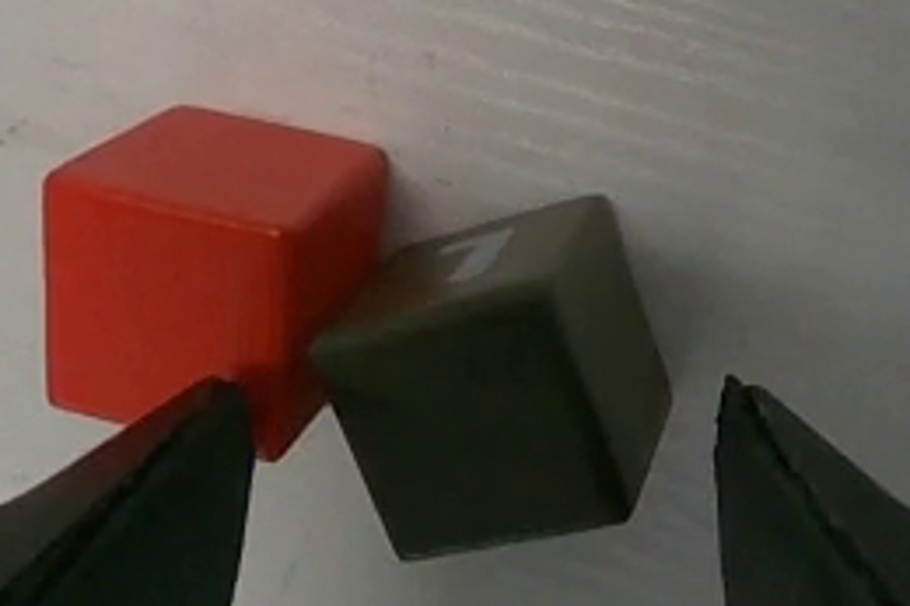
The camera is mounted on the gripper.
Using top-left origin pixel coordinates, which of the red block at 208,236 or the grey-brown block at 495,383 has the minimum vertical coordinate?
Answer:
the red block
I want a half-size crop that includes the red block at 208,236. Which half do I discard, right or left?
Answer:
right
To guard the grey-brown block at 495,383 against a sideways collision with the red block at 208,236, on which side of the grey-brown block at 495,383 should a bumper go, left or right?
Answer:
left
